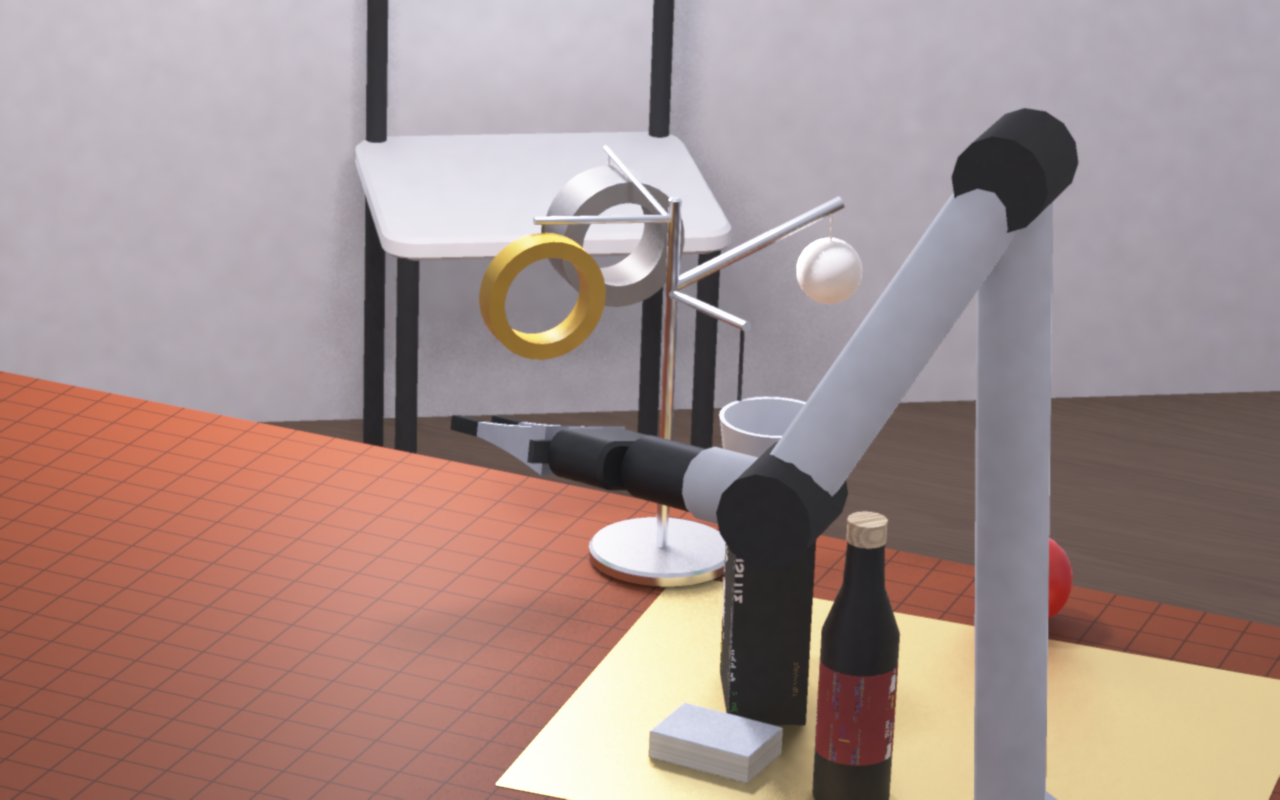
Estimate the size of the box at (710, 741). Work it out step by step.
Physical size ≈ 9.7 cm
Edges: (654, 727), (774, 758)
Size in the image = √((774 - 654)² + (758 - 727)²) = 124 px
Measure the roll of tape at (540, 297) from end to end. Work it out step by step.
Physical size ≈ 10.3 cm
Edges: (498, 340), (585, 252)
Size in the image = √((585 - 498)² + (340 - 252)²) = 124 px
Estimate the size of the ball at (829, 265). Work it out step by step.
Physical size ≈ 5.6 cm
Edges: (829, 238), (829, 303)
Size in the image = 303 - 238 = 65 px
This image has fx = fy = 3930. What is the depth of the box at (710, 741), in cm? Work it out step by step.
Distance = focal length × physical size / size in the image = 3930 × 9.7 / 124 = 307.4 cm
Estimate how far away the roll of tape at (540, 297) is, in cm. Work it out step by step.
Distance = focal length × physical size / size in the image = 3930 × 10.3 / 124 = 326.4 cm
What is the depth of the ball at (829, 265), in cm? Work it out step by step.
Distance = focal length × physical size / size in the image = 3930 × 5.6 / 65 = 338.6 cm
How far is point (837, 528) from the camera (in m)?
5.214
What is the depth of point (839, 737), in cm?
298.9
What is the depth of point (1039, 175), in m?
2.479
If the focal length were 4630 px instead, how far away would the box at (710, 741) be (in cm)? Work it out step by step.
Distance = focal length × physical size / size in the image = 4630 × 9.7 / 124 = 362.2 cm
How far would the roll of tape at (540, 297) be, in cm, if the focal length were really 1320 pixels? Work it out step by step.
Distance = focal length × physical size / size in the image = 1320 × 10.3 / 124 = 109.6 cm
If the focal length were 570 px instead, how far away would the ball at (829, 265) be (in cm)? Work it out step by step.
Distance = focal length × physical size / size in the image = 570 × 5.6 / 65 = 49.1 cm
